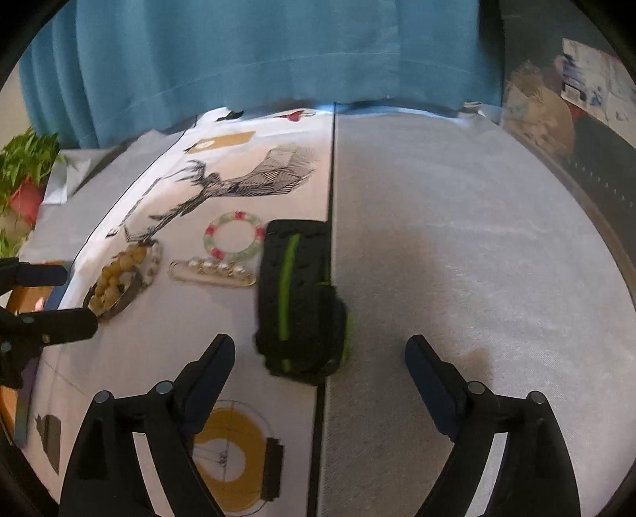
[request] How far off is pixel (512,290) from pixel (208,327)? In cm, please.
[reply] 20.0 centimetres
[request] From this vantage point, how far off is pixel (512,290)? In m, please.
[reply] 0.130 metres
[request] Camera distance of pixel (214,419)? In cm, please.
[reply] 9.9 centimetres
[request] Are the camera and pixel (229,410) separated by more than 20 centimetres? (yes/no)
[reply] no
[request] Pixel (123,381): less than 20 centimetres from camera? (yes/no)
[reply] yes
